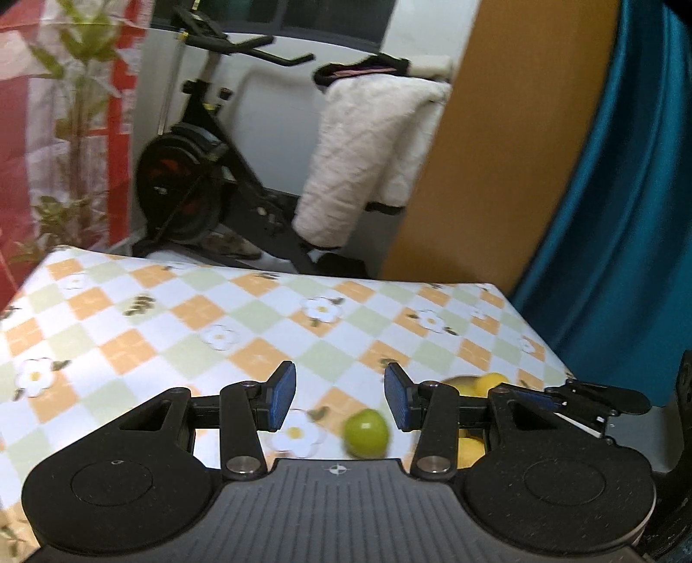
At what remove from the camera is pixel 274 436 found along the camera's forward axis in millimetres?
282

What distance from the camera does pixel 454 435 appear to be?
0.07 meters

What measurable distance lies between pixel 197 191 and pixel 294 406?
1.04m

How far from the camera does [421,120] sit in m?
0.73

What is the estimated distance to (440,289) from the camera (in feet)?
1.99

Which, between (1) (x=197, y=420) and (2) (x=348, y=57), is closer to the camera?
(1) (x=197, y=420)

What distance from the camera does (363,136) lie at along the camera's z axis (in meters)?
0.72

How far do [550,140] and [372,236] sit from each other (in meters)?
0.79

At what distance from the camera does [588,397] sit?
7.51 inches

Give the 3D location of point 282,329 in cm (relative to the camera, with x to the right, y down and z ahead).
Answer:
(-7.2, 4.5, 40.6)

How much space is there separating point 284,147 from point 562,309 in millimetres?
1154

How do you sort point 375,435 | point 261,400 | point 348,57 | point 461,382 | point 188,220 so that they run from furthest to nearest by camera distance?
point 188,220, point 348,57, point 461,382, point 375,435, point 261,400

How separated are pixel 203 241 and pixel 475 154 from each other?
1.13 meters

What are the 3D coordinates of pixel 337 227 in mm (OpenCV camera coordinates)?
(-5, -175, 848)

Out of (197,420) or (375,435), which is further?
(375,435)

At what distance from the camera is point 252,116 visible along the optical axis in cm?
119.1

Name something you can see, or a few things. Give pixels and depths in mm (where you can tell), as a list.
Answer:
- green fruit (367, 432): 271 mm
- checked tablecloth (216, 312): 395 mm
- white plate (467, 380)

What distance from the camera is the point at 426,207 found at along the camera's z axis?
66.0 centimetres
